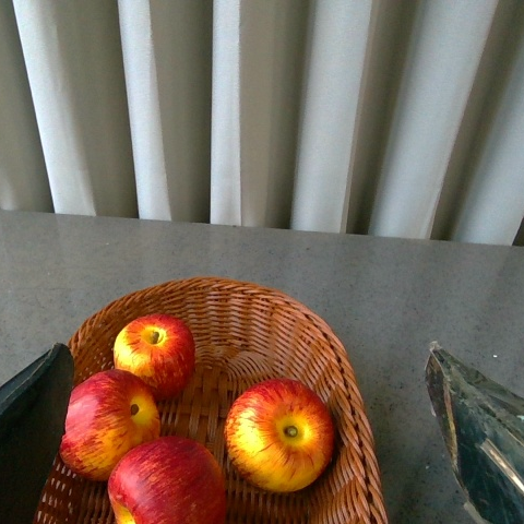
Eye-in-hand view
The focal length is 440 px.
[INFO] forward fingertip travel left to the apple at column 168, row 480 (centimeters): 6.7
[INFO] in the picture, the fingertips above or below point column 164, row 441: above
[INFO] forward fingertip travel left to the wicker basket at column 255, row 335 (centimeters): 26.1
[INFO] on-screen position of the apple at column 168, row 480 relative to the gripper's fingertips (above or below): below
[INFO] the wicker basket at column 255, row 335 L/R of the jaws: right
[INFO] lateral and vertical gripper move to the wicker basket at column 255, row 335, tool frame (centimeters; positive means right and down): (4.2, 20.3)
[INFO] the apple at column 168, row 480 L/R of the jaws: left
